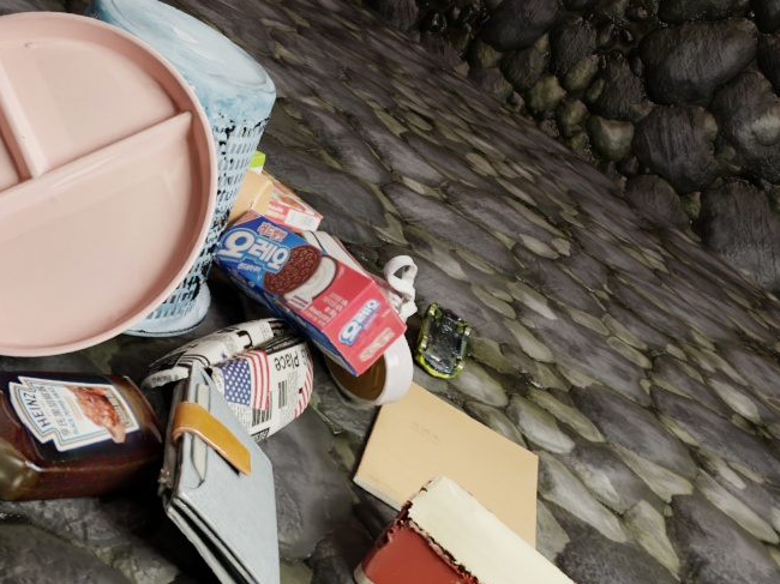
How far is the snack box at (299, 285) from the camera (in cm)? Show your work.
Opposite edges: (229, 224), (388, 349)
Actual size ≈ 16.1 cm
Size in pixels = √((388 - 229)² + (349 - 224)²) = 202 px
Focal length ≈ 1100 px
Depth = focal length · actual size / size in pixels = 1100 · 16.1 / 202 = 87.7 cm
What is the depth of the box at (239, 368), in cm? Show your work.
Opposite edges: (171, 350), (302, 413)
Actual size ≈ 10.3 cm
Size in pixels = √((302 - 171)² + (413 - 350)²) = 145 px
Depth = focal length · actual size / size in pixels = 1100 · 10.3 / 145 = 78.1 cm
